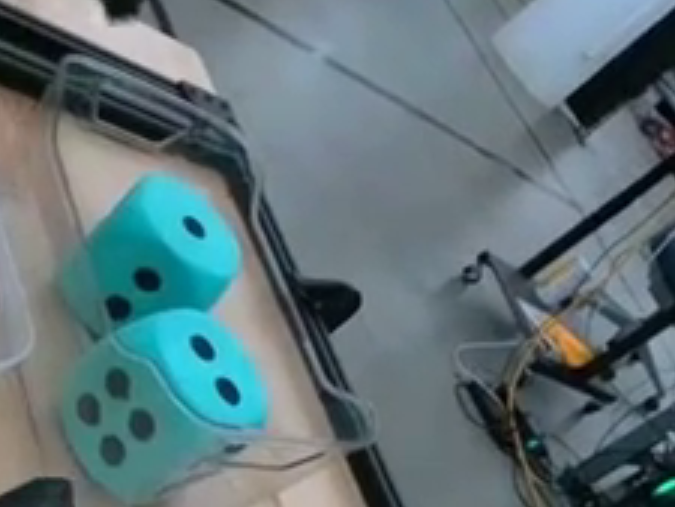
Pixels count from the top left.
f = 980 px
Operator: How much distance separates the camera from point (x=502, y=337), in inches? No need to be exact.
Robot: Around 152 inches
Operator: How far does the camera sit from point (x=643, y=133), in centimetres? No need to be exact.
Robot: Around 580 centimetres
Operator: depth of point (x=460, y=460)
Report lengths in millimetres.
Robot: Around 2968 millimetres
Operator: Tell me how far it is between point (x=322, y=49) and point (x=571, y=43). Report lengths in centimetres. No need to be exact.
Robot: Around 143 centimetres
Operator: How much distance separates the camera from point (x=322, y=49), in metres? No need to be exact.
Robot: Around 4.44 metres
